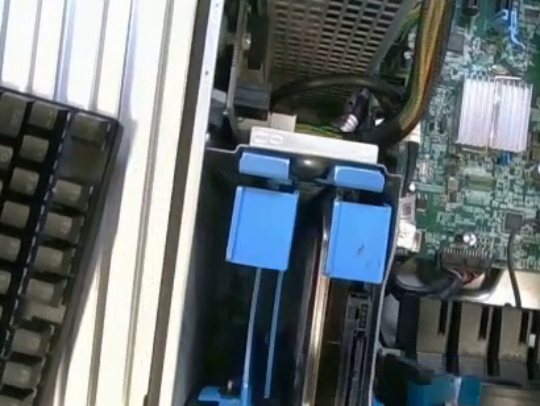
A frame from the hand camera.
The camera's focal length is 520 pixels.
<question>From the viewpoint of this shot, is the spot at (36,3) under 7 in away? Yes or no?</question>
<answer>no</answer>
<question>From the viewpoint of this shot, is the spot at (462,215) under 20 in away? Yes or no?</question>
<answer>yes</answer>
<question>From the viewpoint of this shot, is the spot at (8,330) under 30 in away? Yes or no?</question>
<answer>yes</answer>
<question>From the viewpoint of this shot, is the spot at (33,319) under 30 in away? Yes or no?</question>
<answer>yes</answer>
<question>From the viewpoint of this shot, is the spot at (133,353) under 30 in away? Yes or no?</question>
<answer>yes</answer>
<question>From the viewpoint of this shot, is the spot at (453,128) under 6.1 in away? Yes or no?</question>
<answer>no</answer>
